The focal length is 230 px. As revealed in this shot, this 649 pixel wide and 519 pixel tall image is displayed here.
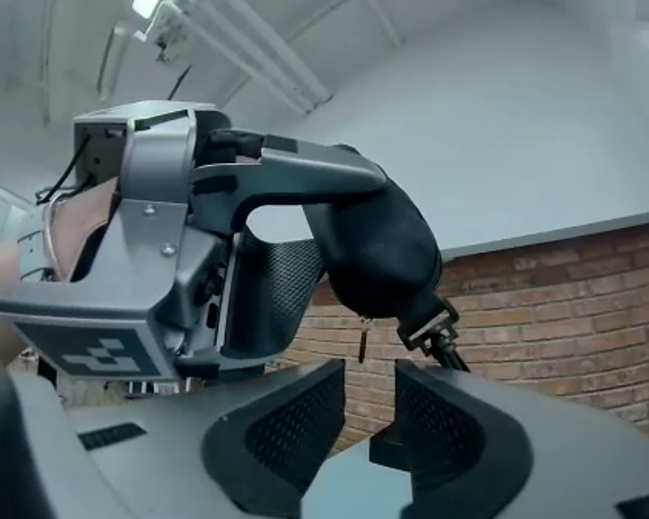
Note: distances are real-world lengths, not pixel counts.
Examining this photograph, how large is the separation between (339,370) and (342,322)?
0.980 metres

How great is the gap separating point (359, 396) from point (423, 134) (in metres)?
1.166

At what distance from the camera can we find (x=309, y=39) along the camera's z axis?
1.316 m

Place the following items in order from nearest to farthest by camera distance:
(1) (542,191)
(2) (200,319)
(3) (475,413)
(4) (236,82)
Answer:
(3) (475,413), (2) (200,319), (1) (542,191), (4) (236,82)

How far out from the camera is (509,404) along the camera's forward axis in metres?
0.040

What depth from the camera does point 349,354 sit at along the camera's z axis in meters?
0.956

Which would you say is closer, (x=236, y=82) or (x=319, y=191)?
(x=319, y=191)

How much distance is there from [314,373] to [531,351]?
2.615 feet

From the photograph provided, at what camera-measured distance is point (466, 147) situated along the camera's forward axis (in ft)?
2.434

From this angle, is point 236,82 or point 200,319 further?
point 236,82

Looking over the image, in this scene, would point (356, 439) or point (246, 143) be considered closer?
point (246, 143)

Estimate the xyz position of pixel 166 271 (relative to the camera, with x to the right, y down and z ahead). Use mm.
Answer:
(-58, 5, 80)

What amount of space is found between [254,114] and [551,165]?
7.642ft

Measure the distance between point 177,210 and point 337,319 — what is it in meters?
1.012

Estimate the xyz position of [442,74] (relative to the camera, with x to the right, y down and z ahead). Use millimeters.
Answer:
(584, -987, 925)

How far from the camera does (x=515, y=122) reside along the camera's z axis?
0.621m

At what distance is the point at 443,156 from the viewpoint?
2.638 feet

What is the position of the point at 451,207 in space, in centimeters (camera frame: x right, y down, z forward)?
(44.4, -18.7, 73.2)

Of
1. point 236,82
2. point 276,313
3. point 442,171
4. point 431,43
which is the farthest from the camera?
point 236,82

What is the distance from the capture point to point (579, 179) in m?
0.439

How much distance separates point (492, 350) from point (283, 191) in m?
0.796

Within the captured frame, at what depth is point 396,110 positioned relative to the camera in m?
1.073

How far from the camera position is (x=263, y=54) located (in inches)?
45.89
